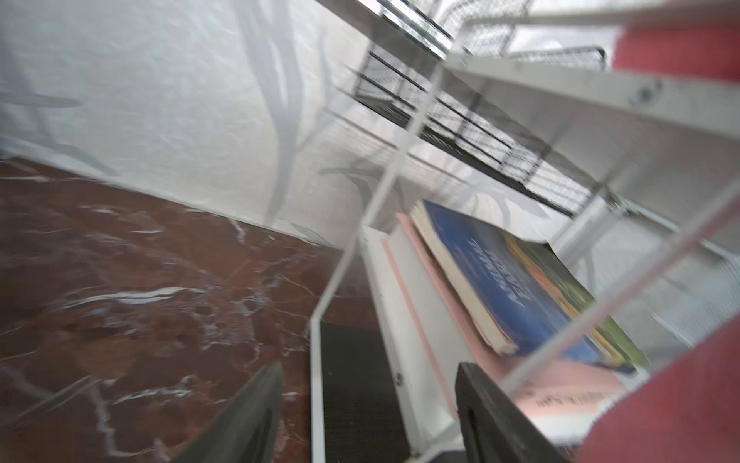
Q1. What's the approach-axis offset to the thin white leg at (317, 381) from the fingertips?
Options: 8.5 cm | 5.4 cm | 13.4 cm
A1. 13.4 cm

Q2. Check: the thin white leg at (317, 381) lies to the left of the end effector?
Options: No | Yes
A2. Yes

